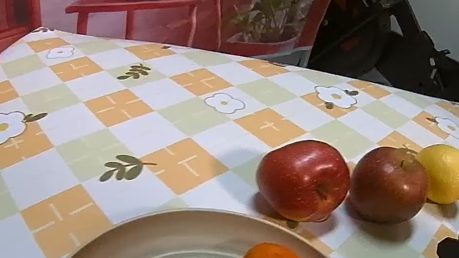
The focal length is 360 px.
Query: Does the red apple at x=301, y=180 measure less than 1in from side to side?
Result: No
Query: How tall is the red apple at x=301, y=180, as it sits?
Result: 2.2in
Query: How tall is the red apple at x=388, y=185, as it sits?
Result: 2.2in
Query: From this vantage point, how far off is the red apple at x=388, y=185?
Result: 10.4in
